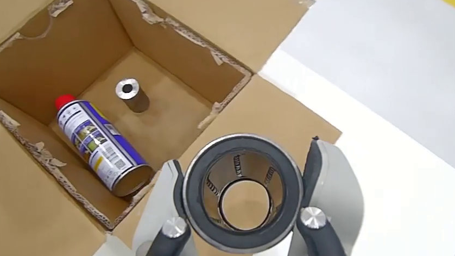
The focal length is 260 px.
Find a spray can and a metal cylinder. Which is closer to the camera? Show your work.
Spray can: at (99, 146), depth: about 37.2 cm
Metal cylinder: at (131, 96), depth: about 41.4 cm
Depths: 37.2 < 41.4
Closer to the camera: spray can
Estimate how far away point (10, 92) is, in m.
0.37
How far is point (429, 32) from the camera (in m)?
1.33
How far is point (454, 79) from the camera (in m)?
1.24
